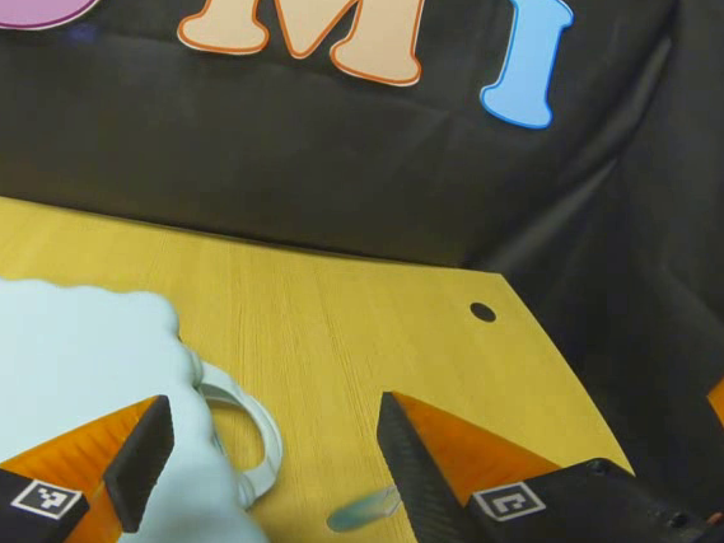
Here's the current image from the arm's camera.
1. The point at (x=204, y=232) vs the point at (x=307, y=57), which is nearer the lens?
Looking at the point at (x=204, y=232) and the point at (x=307, y=57), the camera sits closer to the point at (x=307, y=57).
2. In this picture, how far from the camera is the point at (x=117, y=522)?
The distance between the camera and the point at (x=117, y=522) comes out to 6.6 centimetres.
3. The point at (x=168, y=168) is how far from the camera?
The point at (x=168, y=168) has a depth from the camera of 51.4 centimetres.
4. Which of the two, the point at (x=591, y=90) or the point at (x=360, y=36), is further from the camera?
As for the point at (x=591, y=90) and the point at (x=360, y=36), the farther away is the point at (x=591, y=90).
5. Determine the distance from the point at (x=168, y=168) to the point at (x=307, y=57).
The estimated distance from the point at (x=307, y=57) to the point at (x=168, y=168) is 26.5 centimetres.
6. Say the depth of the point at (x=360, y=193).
Measured from the camera, the point at (x=360, y=193) is 61.9 centimetres away.
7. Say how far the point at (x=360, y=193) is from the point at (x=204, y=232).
The Euclidean distance from the point at (x=360, y=193) to the point at (x=204, y=232) measures 25.5 centimetres.
